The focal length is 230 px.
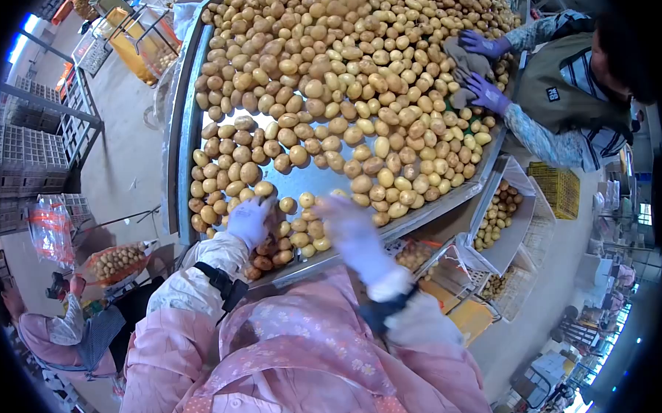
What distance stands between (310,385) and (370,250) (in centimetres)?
25.6

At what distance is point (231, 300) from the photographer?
362mm

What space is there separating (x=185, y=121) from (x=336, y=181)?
16.82 inches

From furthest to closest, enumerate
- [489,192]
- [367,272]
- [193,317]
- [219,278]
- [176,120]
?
[489,192]
[176,120]
[367,272]
[219,278]
[193,317]

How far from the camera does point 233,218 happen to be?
0.449 meters

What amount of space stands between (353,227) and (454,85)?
48.6 centimetres

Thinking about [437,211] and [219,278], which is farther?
[437,211]

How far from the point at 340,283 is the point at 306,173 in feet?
1.069

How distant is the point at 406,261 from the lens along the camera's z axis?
37.82 inches

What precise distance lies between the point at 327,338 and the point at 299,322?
7.0 cm

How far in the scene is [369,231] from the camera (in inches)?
16.24

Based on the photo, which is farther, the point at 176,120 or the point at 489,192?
the point at 489,192

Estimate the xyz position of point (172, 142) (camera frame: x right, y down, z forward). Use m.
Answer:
(-0.400, -0.159, 0.454)

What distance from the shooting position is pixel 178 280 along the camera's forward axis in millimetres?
291

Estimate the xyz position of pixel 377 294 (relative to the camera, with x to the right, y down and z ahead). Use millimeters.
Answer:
(84, 157, 377)

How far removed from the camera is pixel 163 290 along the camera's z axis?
0.873 ft

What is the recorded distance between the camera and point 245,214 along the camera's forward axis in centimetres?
44.4

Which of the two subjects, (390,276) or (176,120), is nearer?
(390,276)

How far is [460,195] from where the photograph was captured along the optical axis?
0.507 metres

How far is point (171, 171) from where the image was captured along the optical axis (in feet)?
1.502

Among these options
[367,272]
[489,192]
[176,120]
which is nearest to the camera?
[367,272]

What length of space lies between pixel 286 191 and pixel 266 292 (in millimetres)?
273

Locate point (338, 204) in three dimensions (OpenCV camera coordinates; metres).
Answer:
(0.015, -0.003, 0.435)
